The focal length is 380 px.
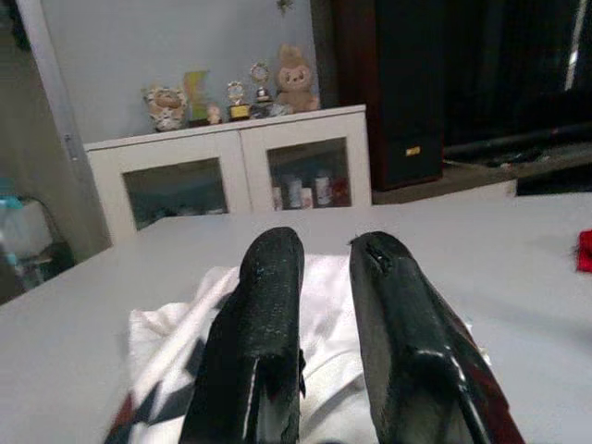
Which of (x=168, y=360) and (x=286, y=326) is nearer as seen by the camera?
(x=286, y=326)

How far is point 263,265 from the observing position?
77mm

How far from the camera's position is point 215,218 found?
2.619 ft

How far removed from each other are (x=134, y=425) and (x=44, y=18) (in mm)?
1379

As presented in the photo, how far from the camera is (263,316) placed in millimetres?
64

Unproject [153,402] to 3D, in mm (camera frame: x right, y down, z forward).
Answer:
(-89, 111, 229)

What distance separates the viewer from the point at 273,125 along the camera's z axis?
1.013 meters

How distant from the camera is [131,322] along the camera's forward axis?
0.365m

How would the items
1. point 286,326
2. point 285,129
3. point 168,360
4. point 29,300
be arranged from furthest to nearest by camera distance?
point 285,129 > point 29,300 > point 168,360 > point 286,326

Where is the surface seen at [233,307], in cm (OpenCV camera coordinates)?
(-1.2, 1.6, 6.9)

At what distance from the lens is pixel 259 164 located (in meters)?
1.026

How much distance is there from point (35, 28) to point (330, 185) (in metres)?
1.030

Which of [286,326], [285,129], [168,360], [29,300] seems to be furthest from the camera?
[285,129]

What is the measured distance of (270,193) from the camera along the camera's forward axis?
1057 mm

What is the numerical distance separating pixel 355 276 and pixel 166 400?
189 millimetres

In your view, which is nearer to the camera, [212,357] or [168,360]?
[212,357]

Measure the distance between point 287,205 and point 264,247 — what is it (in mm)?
1082

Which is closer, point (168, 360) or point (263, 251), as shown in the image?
point (263, 251)

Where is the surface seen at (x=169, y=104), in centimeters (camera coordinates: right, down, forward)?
(-42.2, -38.4, 122.4)

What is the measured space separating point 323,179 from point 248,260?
1096mm

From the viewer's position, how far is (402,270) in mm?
75

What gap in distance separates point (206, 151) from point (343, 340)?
2.626 ft

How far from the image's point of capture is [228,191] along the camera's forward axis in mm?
1018
